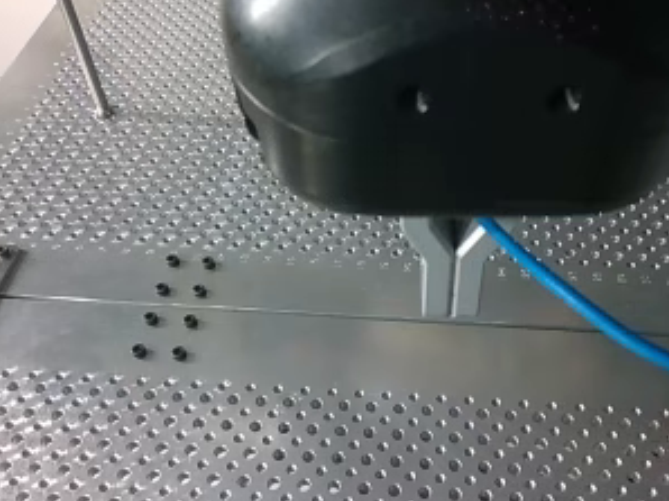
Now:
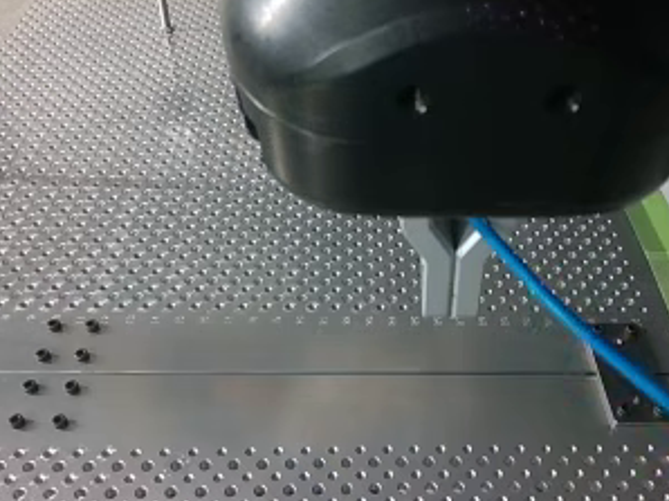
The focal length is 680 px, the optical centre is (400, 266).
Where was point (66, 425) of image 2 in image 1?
[184, 357]
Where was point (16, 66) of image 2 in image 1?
[131, 3]
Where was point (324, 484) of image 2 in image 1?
[432, 431]
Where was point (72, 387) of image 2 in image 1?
[190, 321]
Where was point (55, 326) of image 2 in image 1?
[173, 262]
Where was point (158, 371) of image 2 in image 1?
[270, 310]
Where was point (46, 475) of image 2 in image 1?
[166, 403]
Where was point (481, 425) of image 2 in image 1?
[594, 384]
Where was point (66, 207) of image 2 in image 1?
[181, 146]
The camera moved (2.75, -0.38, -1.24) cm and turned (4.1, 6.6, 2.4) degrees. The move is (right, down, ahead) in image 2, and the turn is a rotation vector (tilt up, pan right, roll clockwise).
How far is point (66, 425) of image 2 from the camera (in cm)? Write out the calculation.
Match in image 1: (184, 357)
Lens distortion: small
Without the rotation = (184, 357) rotated by (-4.1, -6.6, -2.4) degrees = (96, 424)
Parallax in x = 96 - 66 = 30 px
Pixels from centre = 96 - 400 = -304 px
Depth = (focal length × move right - pixels from centre × move ahead) / parallax = (680 × 2.75 - (-304) × (-1.24)) / 30 = (1870 - 376.96) / 30 = 1493.04 / 30 = 49.8 cm
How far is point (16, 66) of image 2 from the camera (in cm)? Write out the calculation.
Match in image 1: (131, 3)
Lens distortion: small
Without the rotation = (131, 3) rotated by (-4.1, -6.6, -2.4) degrees = (33, 58)
Parallax in x = 33 - 16 = 17 px
Pixels from centre = 33 - 400 = -367 px
Depth = (focal length × move right - pixels from centre × move ahead) / parallax = (680 × 2.75 - (-367) × (-1.24)) / 17 = (1870 - 455.08) / 17 = 1414.92 / 17 = 83.2 cm
